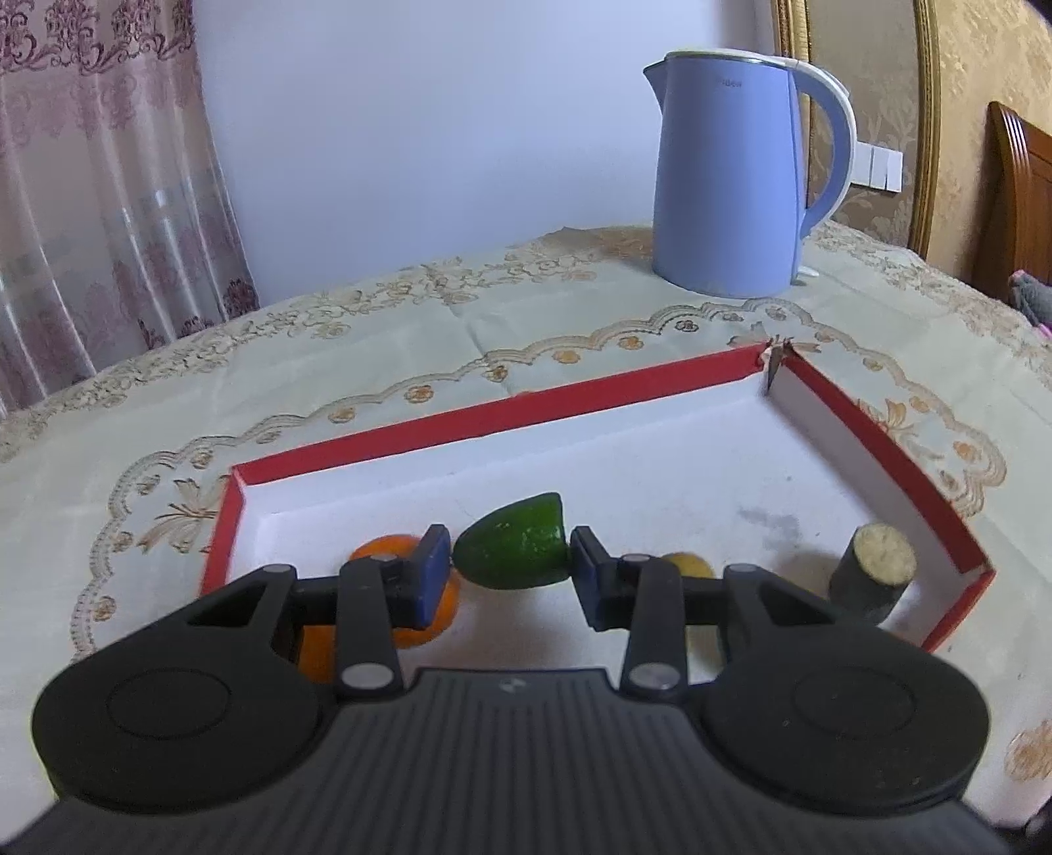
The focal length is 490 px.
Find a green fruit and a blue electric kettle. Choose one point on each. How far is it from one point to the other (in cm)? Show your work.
Green fruit: at (517, 547), depth ≈ 14.3 cm
Blue electric kettle: at (732, 215), depth ≈ 37.8 cm
Difference in the image plane ≈ 29.1 cm
Depth difference = 37.8 − 14.3 = 23.5 cm
Distance = √(difference in the image plane² + depth difference²) = √(29.1² + 23.5²) = 37.4 cm
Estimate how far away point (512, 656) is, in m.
0.169
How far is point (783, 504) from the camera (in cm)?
21.4
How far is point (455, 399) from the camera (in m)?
0.309
